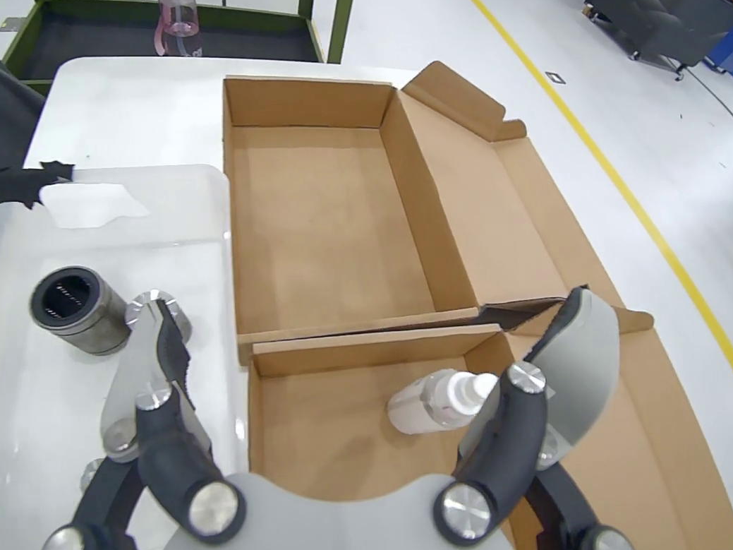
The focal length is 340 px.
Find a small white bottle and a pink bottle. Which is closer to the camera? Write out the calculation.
Small white bottle: at (435, 405), depth ~ 22.1 cm
Pink bottle: at (174, 25), depth ~ 69.1 cm
Depths: 22.1 < 69.1
Answer: small white bottle
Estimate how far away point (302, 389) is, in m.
0.31
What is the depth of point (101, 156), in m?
0.39
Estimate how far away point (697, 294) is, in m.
1.39
